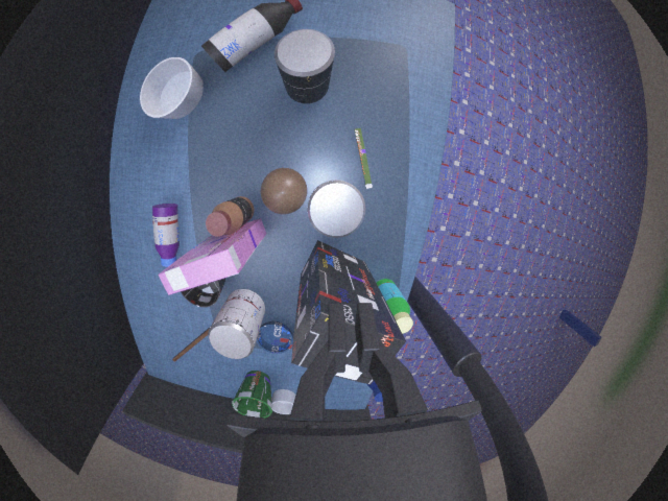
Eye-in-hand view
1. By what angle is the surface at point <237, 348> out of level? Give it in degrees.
0
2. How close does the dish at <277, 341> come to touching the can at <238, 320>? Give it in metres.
0.008
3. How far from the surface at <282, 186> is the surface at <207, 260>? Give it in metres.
0.133
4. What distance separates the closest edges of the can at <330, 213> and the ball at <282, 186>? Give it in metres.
0.005
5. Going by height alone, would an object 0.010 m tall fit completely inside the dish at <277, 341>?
Yes.
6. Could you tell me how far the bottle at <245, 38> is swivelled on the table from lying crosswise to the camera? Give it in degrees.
37
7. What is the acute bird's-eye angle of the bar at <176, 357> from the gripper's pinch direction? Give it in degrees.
37
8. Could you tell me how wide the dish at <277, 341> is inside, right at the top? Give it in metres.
0.066
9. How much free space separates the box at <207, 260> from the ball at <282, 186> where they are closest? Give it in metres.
0.029
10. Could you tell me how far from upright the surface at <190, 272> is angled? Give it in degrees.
90
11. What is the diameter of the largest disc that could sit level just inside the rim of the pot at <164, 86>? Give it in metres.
0.095
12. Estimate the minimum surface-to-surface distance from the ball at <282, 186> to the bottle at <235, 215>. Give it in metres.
0.026
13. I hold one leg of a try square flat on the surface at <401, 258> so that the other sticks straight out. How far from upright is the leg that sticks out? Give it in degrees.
1
